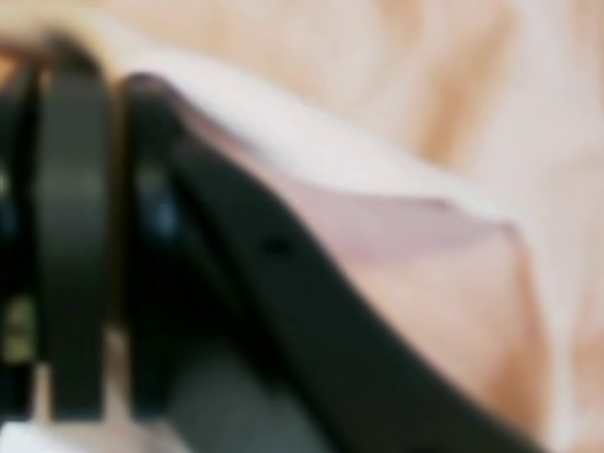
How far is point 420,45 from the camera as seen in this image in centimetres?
22.4

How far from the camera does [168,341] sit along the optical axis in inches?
3.95

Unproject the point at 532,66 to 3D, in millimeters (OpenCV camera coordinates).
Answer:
(55, -40, 224)

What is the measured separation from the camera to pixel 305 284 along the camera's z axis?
3.17 inches

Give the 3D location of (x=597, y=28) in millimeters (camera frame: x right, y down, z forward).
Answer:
(70, -49, 227)

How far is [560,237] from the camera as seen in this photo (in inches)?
8.44

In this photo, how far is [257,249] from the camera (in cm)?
8.4

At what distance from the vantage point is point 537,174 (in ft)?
0.713

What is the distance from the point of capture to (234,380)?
8.2cm

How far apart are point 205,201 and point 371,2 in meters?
0.150

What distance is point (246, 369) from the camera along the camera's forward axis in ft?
0.260

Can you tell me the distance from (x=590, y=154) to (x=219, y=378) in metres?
0.156

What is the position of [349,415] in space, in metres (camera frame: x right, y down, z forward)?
(0.003, 0.014, 0.066)

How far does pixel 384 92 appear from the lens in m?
0.222
